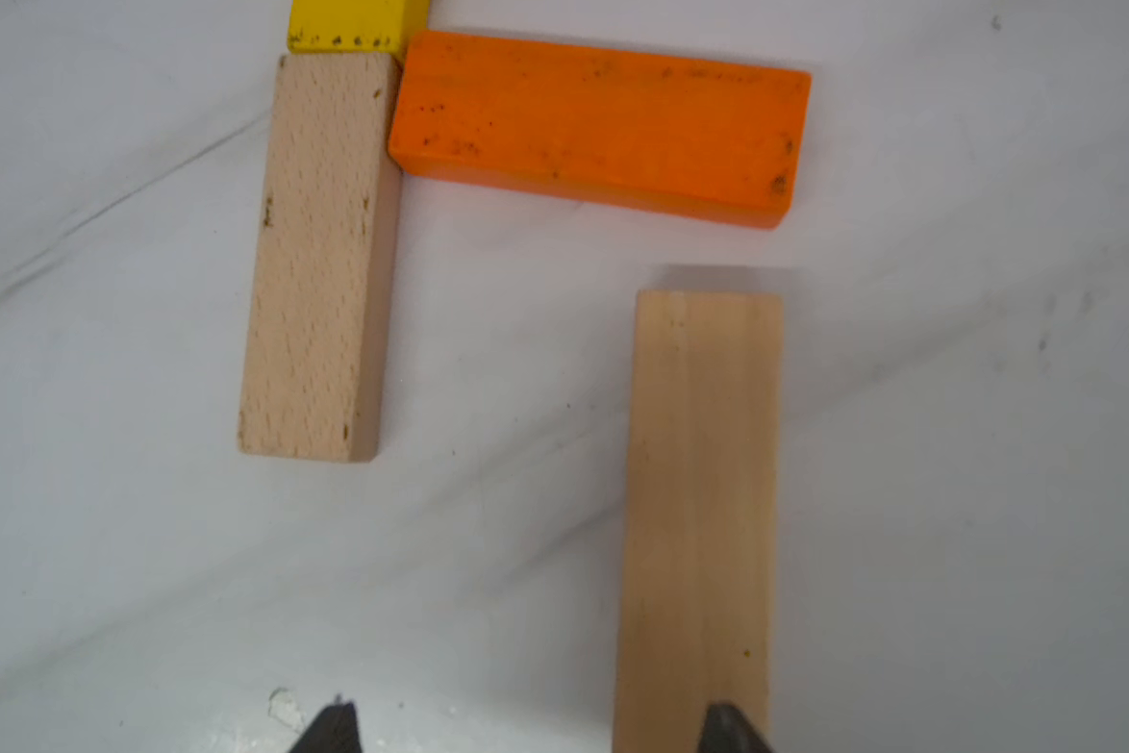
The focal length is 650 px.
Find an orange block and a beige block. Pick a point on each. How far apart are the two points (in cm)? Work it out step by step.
Orange block: pixel (664, 134), depth ≈ 13.8 cm
Beige block: pixel (330, 174), depth ≈ 14.9 cm
Difference in the image plane ≈ 7.5 cm
Depth difference = 14.9 - 13.8 = 1.1 cm
Distance = √(difference in the image plane² + depth difference²) = √(7.5² + 1.1²) = 7.6 cm
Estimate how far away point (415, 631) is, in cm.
15.1
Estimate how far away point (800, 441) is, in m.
0.141
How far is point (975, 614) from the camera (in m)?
0.133
